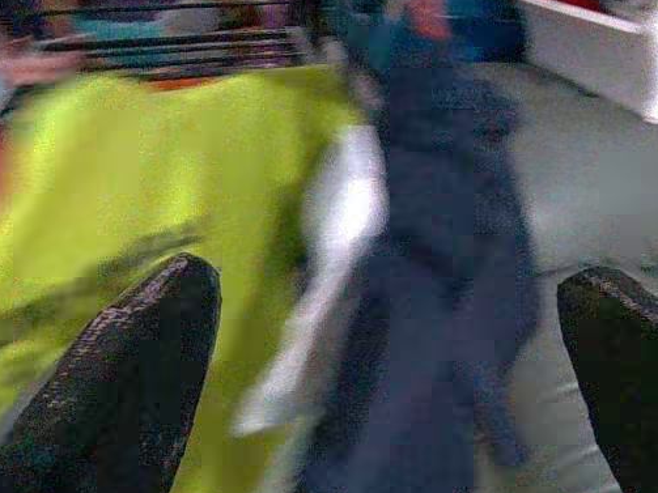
Input: Relative to the camera, is the point at <518, 5> nearer than the point at <304, 7>? Format: JSON
Output: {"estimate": true}
Input: depth of the point at <39, 483>
Give it in millimetres. Format: JSON
Output: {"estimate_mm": 55}
Input: What's the range from the camera to the point at <162, 311>, in millimetres? Format: JSON
Output: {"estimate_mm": 80}
Input: How far is the point at <599, 385> from me, looking through this camera, in millimetres? Format: JSON
Output: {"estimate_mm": 88}
Input: Camera-to-point at <627, 304> range, in millimetres? Format: JSON
Output: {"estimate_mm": 81}
